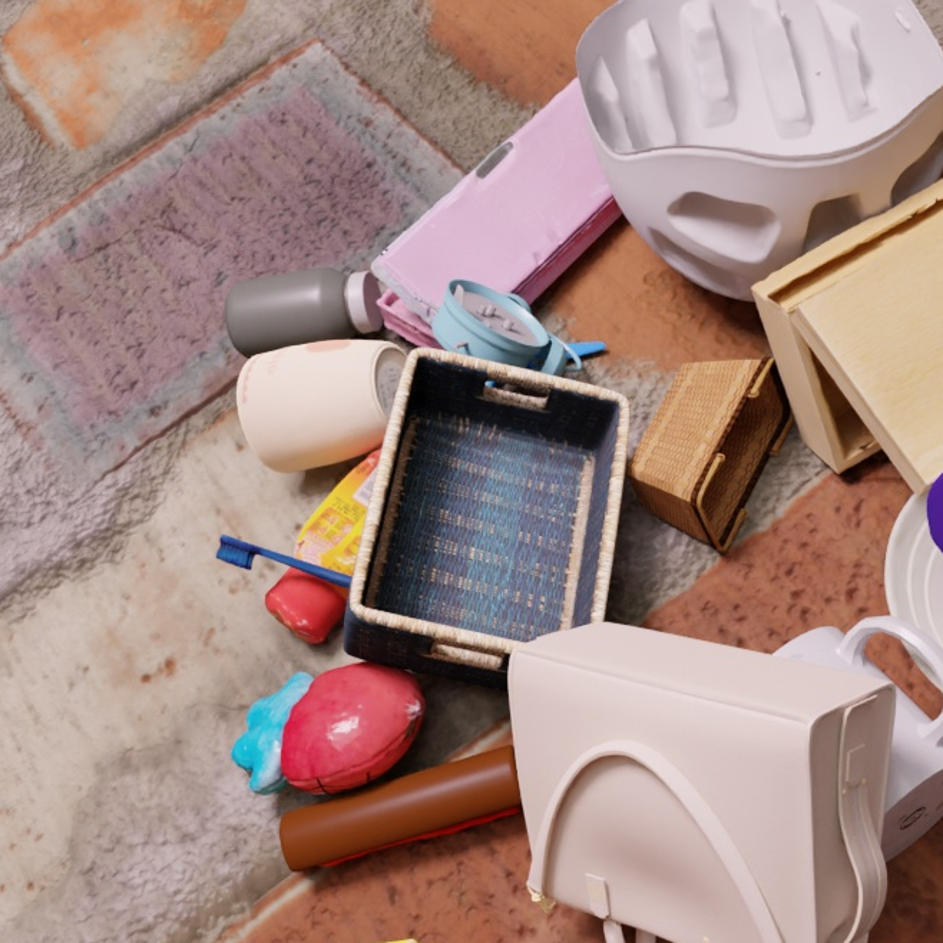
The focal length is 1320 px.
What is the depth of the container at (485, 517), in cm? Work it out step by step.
Opposite edges: (533, 370), (463, 680)
Physical size ≈ 19.2 cm
Size in pixels = sqrt((533 - 463)^2 + (680 - 370)^2) = 318 px
Distance = focal length * physical size / size in pixels = 1320 * 19.2 / 318 = 79.7 cm
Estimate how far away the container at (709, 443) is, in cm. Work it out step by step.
Opposite edges: (766, 356), (673, 527)
Physical size ≈ 12.0 cm
Size in pixels = sqrt((766 - 673)^2 + (527 - 356)^2) = 195 px
Distance = focal length * physical size / size in pixels = 1320 * 12.0 / 195 = 81.2 cm
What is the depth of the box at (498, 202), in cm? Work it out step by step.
Opposite edges: (386, 326), (593, 138)
Physical size ≈ 19.9 cm
Size in pixels = sqrt((593 - 386)^2 + (326 - 138)^2) = 280 px
Distance = focal length * physical size / size in pixels = 1320 * 19.9 / 280 = 93.8 cm
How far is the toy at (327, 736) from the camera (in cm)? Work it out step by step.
Opposite edges: (231, 748), (423, 714)
Physical size ≈ 11.7 cm
Size in pixels = sqrt((423 - 231)^2 + (748 - 714)^2) = 195 px
Distance = focal length * physical size / size in pixels = 1320 * 11.7 / 195 = 79.2 cm
